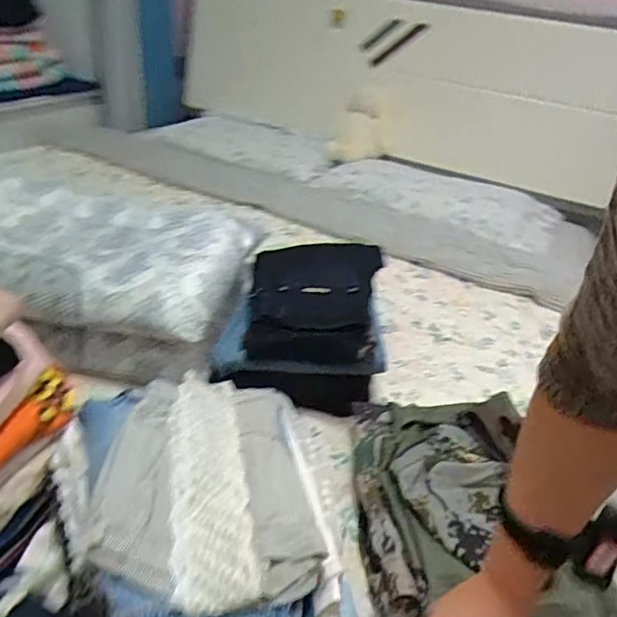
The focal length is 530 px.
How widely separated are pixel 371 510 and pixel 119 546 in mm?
311

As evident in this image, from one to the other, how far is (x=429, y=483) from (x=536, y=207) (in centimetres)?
117.4

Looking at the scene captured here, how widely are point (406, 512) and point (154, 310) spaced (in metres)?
0.461

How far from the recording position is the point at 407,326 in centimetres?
114.0

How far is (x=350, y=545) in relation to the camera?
0.704m

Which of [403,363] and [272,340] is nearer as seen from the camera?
[272,340]

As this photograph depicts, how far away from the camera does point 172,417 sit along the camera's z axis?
69.9cm

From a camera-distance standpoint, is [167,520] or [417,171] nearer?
[167,520]

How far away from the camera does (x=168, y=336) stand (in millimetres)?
815

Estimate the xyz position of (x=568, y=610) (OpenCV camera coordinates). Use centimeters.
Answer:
(29.1, 33.8, 59.6)

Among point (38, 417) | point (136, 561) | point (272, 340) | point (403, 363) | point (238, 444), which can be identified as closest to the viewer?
point (136, 561)

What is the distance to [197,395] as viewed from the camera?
73.6cm

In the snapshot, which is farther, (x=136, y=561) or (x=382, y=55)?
(x=382, y=55)

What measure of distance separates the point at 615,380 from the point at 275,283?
668 mm

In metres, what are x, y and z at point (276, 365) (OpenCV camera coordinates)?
(-0.051, 0.092, 0.856)

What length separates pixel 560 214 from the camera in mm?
1622

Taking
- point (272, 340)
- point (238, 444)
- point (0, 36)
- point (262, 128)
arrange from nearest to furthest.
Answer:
point (238, 444)
point (272, 340)
point (0, 36)
point (262, 128)

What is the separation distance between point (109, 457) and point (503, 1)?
3.340 ft

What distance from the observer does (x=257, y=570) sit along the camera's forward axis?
51.9 centimetres

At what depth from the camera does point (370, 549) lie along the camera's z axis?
648 mm

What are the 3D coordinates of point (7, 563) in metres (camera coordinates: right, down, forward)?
(-0.310, 0.263, 0.549)

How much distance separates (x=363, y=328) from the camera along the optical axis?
0.864 metres

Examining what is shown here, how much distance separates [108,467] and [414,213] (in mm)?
1220
